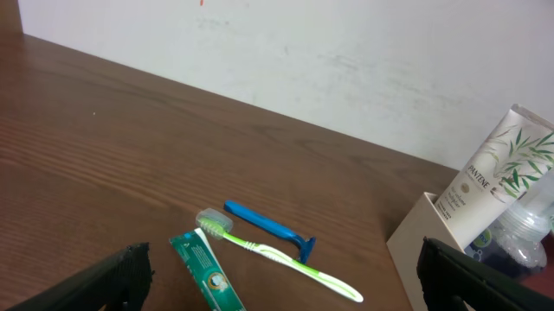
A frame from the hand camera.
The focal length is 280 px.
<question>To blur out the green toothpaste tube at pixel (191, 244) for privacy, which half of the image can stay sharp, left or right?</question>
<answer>right</answer>
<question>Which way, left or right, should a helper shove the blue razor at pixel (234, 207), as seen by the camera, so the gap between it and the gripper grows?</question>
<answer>left</answer>
